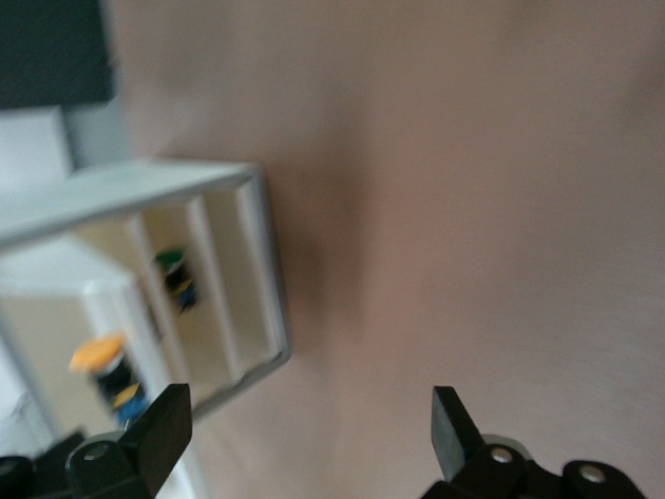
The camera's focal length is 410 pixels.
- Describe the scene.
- Two black gripper fingers reach in from the bottom of the view. On the left is a blurry white, open structure with dividers, holding two small multicoloured objects, one topped in orange and one in green. The rest is mostly a plain pinkish-brown surface.
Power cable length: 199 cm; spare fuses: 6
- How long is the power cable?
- 199 cm
- How far is the point at column 191, row 110 from where the picture was taken?
- 56.8 cm
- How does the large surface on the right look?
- It is a plain, pinkish-brown surface with soft, blurry shading.
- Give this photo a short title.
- Gripper Near a White Compartment
